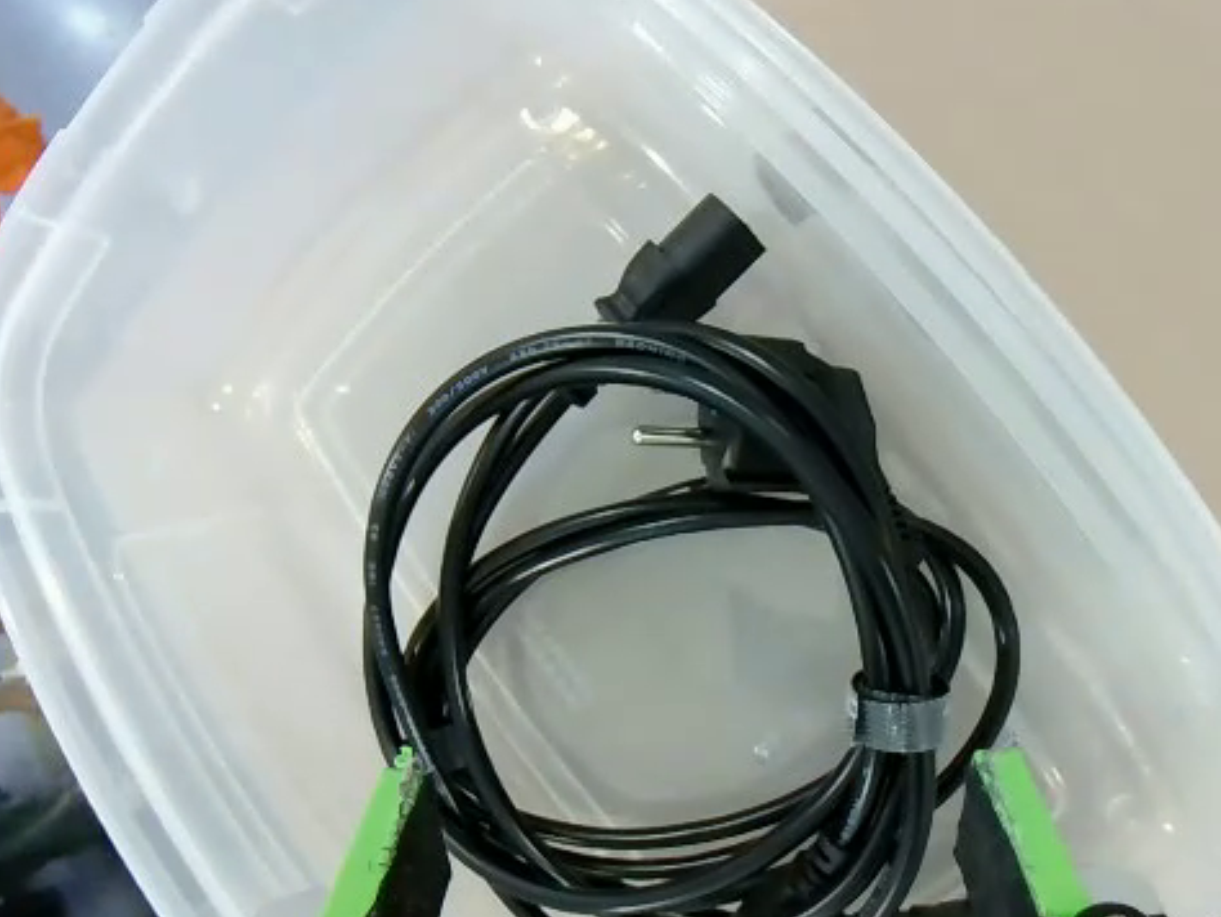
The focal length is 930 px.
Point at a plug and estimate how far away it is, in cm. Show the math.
Pixel: (681, 274)
Edges: (645, 242), (711, 308)
Apparent size = √((711 − 645)² + (308 − 242)²) = 93 px
Real size ≈ 2.3 cm
Distance from the camera = focal length × real size ÷ apparent size = 930 × 2.3 ÷ 93 = 23.0 cm
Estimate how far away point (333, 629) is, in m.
0.287
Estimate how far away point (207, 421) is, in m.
0.276
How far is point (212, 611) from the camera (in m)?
0.290
